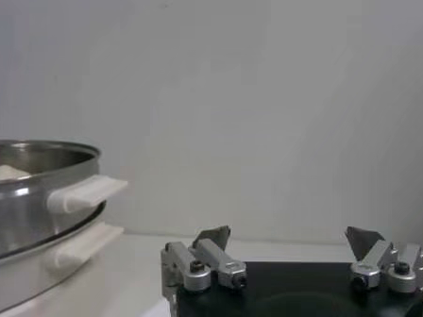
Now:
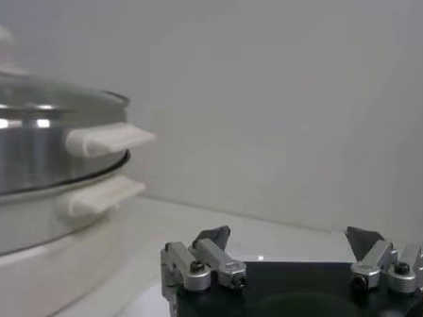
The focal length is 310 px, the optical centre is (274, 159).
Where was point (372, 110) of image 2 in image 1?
[326, 129]
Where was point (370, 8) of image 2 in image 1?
[312, 39]
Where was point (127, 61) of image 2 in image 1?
[92, 106]
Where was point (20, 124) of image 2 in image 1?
[1, 196]
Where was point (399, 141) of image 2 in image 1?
[353, 153]
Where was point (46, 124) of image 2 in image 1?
[26, 191]
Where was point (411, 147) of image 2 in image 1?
[364, 158]
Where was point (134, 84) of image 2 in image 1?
[101, 126]
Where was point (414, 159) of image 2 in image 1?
[369, 168]
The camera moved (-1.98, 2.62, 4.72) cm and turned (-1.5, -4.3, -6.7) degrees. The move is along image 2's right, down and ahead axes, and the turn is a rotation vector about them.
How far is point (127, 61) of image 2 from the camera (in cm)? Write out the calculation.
Match in image 1: (92, 106)
Lens distortion: small
Corrected for the turn = (92, 106) rotated by (1.5, 4.3, 6.7) degrees = (129, 81)
Parallax in y = 81 - 61 = 20 px
Pixels from centre = 81 - 159 = -78 px
Depth = (focal length · move down - pixels from centre · move ahead) / parallax = (310 · 2.62 - (-78) · 4.72) / 20 = (812.2 - (-368.16)) / 20 = 1180.36 / 20 = 59.0 cm
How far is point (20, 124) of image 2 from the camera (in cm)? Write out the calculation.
Match in image 1: (1, 196)
Lens distortion: small
Corrected for the turn = (1, 196) rotated by (1.5, 4.3, 6.7) degrees = (38, 157)
Parallax in y = 157 - 124 = 33 px
Pixels from centre = 157 - 159 = -2 px
Depth = (focal length · move down - pixels from centre · move ahead) / parallax = (310 · 2.62 - (-2) · 4.72) / 33 = (812.2 - (-9.44)) / 33 = 821.64 / 33 = 24.9 cm
